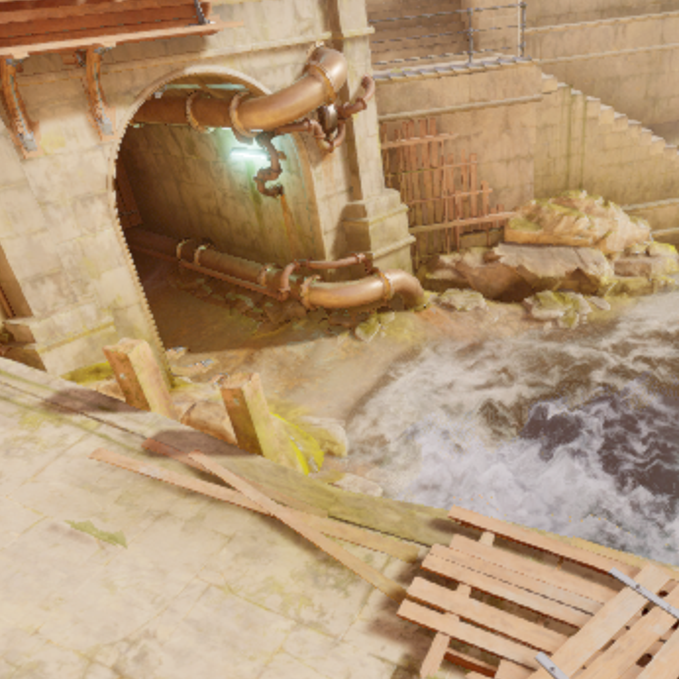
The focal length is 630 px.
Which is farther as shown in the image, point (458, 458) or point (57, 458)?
point (458, 458)

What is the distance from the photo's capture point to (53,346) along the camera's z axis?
10.2 meters

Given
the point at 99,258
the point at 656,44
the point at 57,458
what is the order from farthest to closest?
the point at 656,44, the point at 99,258, the point at 57,458

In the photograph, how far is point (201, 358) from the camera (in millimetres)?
14431

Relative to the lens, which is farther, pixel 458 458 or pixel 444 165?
pixel 444 165

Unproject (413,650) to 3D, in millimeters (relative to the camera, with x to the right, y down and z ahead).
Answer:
(720, 3061, 5709)

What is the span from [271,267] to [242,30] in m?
4.79

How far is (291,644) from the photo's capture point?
19.0 ft

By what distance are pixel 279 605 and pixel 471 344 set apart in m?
8.54

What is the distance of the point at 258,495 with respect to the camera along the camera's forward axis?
752 cm

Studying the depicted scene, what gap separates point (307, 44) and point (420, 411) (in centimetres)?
697

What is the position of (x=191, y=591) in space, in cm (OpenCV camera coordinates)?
(-152, 263, 636)

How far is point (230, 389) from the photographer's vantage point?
789 centimetres

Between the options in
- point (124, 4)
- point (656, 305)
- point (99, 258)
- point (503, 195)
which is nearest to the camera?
point (124, 4)

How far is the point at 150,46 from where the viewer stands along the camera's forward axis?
10869 mm

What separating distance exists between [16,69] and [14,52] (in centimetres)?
93

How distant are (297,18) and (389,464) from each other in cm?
805

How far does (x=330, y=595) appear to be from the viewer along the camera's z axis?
6336 millimetres

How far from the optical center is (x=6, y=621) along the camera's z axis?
6116 millimetres

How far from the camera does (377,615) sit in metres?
6.09

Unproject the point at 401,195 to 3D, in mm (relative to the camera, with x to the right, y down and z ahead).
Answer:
(1501, -3143, 15009)

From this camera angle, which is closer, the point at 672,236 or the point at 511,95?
the point at 511,95

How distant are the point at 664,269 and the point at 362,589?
12.5 metres
